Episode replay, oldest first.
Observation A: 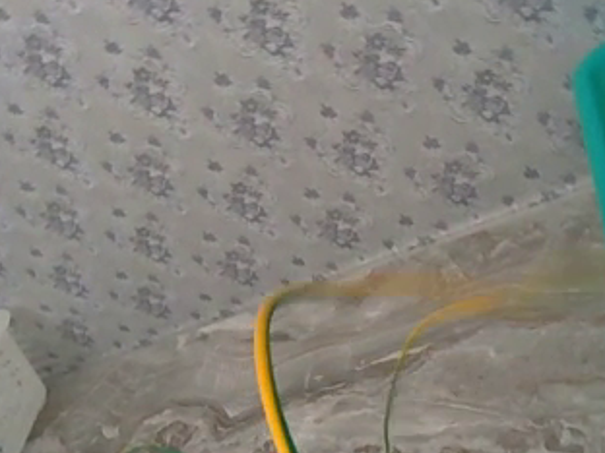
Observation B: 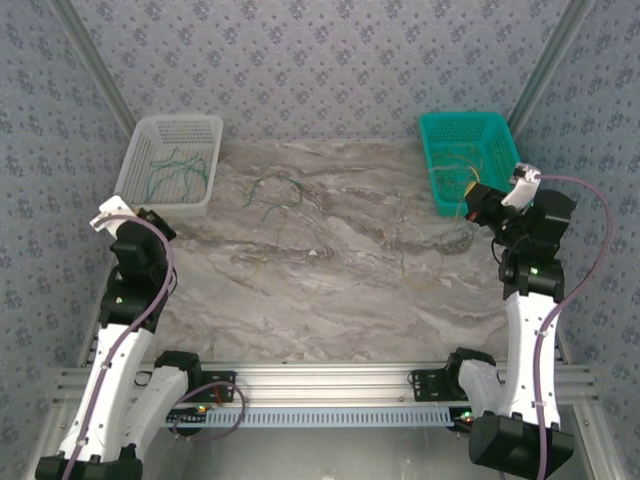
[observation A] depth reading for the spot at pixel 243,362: 69.0 cm
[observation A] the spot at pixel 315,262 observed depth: 72.1 cm
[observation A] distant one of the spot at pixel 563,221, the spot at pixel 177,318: the spot at pixel 177,318
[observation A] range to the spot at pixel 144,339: 83.6 cm
